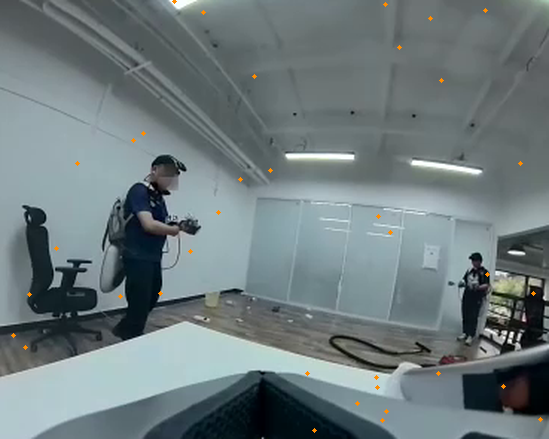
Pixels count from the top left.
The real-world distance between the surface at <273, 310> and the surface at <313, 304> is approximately 3.4 feet.
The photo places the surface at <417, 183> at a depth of 13.6 feet.
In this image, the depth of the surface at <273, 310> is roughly 11.7 feet.
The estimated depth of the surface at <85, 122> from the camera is 5.8 feet.
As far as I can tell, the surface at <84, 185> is 5.9 feet from the camera.
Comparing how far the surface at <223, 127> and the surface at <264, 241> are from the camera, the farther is the surface at <264, 241>.
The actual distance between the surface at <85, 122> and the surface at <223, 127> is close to 7.2 feet.
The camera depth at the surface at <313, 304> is 13.7 feet.
